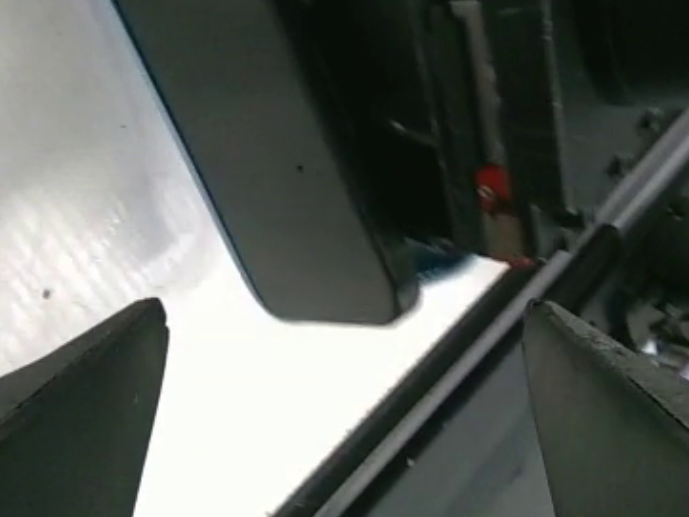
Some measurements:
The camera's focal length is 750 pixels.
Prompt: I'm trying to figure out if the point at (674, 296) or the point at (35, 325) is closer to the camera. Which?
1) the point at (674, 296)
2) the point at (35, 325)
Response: 2

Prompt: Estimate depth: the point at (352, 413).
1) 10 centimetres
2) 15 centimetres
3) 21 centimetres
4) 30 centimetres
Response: 4

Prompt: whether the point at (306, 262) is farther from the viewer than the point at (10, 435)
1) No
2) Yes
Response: 2

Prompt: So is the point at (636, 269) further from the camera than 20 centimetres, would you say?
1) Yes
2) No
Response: 1

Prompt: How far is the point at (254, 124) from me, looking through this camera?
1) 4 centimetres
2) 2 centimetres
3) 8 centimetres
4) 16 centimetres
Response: 4

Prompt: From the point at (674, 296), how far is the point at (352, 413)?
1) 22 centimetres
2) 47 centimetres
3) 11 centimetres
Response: 1

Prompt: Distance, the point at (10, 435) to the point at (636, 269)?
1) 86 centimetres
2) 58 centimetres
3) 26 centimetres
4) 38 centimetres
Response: 4

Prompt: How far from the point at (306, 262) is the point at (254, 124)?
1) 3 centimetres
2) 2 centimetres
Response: 1

